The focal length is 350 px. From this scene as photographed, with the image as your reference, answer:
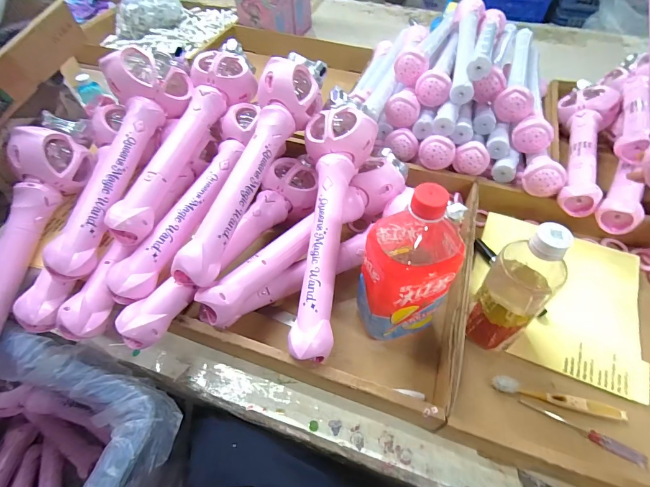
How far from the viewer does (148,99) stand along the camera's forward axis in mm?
487

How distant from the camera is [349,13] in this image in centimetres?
104.2

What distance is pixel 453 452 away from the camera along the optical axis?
1.230 feet

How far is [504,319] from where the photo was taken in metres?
0.373

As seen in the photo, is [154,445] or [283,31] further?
[283,31]

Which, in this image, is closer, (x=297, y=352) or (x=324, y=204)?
(x=297, y=352)

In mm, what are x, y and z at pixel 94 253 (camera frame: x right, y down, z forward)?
(-266, 12, 401)

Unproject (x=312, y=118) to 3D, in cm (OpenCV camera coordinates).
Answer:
(-1.8, -18.0, 50.0)

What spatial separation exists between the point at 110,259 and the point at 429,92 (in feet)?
1.675

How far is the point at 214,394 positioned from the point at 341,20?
104.3 cm

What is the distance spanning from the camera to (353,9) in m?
1.066

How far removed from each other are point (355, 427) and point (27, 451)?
26.28 inches

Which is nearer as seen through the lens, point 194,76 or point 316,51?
point 194,76

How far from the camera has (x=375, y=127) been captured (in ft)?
1.577

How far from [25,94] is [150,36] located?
22.93 inches

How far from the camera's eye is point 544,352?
42.9 cm

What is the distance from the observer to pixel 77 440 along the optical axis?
668 mm

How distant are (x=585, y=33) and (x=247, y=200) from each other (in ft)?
3.656

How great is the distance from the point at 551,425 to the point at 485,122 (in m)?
0.432

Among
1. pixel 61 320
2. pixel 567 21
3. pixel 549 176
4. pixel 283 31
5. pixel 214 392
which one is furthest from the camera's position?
pixel 567 21

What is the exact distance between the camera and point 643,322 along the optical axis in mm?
454

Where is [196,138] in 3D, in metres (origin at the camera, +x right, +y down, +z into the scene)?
(-0.182, -0.148, 0.489)

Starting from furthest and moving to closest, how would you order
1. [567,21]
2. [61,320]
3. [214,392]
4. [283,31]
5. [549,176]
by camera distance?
1. [567,21]
2. [283,31]
3. [549,176]
4. [214,392]
5. [61,320]
